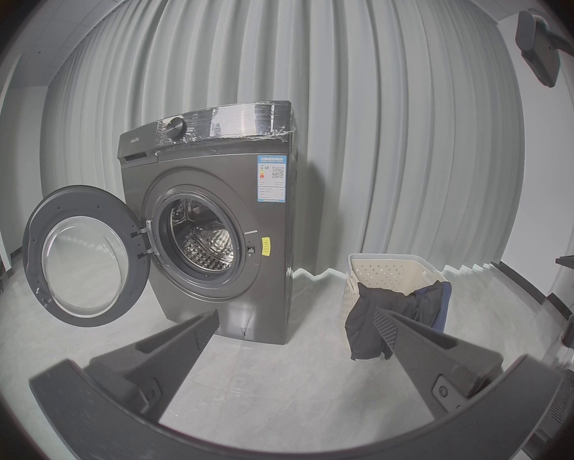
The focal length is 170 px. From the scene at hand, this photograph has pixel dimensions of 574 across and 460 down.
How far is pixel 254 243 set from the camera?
1.487ft

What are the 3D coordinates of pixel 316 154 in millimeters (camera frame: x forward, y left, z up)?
(859, -163, 419)

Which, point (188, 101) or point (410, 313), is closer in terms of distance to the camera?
point (410, 313)

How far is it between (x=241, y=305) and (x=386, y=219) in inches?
35.97

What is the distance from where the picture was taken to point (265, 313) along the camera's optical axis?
54.2 cm

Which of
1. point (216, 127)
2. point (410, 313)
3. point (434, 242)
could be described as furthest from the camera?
point (434, 242)

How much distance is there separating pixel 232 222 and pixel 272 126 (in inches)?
10.38

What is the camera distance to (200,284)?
0.534 metres

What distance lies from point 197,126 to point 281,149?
22.4cm

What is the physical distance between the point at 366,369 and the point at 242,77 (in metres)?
1.544

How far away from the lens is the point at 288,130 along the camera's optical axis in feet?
1.089

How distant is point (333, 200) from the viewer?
3.105ft

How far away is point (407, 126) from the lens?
0.728 m

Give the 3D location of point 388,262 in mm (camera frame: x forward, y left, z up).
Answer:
(676, -459, -148)

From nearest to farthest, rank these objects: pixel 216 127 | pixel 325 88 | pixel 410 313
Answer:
pixel 216 127 → pixel 410 313 → pixel 325 88

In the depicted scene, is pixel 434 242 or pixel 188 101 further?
pixel 434 242

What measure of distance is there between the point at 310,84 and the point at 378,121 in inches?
17.05

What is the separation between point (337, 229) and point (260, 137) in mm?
832

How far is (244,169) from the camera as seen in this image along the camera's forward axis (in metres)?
0.378

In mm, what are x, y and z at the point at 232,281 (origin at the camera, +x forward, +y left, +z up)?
(510, 177, -165)

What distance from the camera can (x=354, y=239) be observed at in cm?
99.3

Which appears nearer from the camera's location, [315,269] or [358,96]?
[358,96]

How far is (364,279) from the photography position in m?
0.712
